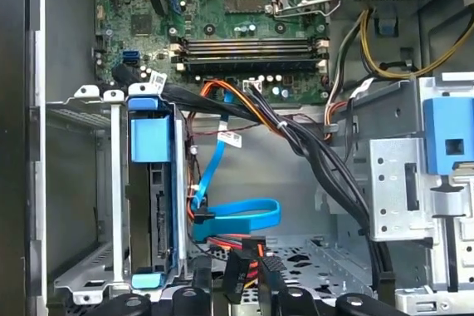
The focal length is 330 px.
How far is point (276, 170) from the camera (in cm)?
35.9
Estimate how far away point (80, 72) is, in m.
0.292
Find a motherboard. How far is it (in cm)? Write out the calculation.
Position in the image: (188, 9)
Opposite edges: (96, 23), (327, 23)
Size in the image = 327 - 96 = 231 px
Actual size ≈ 24.4 cm
Depth = focal length · actual size / size in the image = 330 · 24.4 / 231 = 34.9 cm
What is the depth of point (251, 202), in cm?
22.8
